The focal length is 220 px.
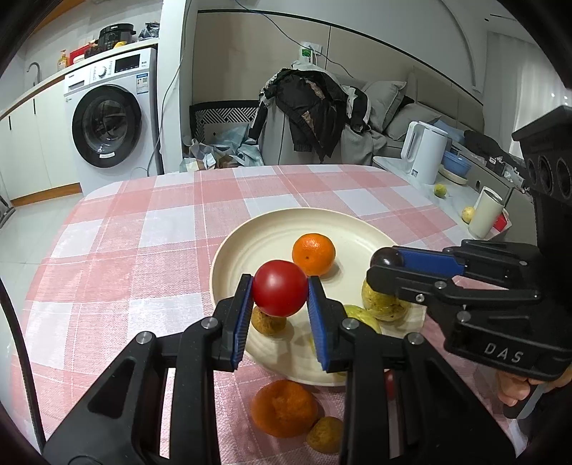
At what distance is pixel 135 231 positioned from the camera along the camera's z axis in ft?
0.79

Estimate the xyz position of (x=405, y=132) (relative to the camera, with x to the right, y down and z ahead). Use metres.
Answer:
(0.907, -0.666, 1.309)

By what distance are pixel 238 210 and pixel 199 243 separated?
0.08 m

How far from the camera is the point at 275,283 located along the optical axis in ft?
0.35

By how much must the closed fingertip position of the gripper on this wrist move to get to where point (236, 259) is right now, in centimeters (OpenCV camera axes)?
(-4.3, 0.0, 8.0)

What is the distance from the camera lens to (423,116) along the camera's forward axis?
1.22 m

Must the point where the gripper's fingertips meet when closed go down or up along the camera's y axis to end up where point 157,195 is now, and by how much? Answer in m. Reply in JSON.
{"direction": "up", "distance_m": 0.081}

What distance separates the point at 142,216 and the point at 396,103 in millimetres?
1642

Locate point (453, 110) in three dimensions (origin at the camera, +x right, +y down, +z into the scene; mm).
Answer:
(2141, -1413, 1817)

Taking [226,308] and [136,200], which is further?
[136,200]

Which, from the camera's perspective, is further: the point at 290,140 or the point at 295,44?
the point at 295,44

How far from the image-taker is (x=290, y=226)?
0.26 meters

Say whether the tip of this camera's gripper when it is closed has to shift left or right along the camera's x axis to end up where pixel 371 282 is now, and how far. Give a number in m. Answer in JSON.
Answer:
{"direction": "right", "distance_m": 0.058}

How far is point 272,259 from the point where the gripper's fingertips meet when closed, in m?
0.09

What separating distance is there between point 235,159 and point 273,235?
1.29 m

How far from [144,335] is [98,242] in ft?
0.78

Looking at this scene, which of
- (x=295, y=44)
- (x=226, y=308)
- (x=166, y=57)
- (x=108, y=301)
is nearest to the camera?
(x=226, y=308)

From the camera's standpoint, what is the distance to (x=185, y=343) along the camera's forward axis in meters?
0.07

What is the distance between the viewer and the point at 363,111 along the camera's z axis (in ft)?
3.59

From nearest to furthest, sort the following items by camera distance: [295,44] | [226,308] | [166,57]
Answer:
1. [226,308]
2. [166,57]
3. [295,44]

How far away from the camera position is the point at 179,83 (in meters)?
0.91

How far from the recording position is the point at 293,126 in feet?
3.04

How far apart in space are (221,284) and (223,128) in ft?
5.52

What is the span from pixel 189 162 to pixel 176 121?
257 mm

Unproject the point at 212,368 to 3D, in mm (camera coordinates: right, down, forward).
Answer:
(-24, 50, 62)

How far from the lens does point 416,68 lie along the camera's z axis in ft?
4.92

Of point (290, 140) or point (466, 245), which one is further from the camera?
point (290, 140)
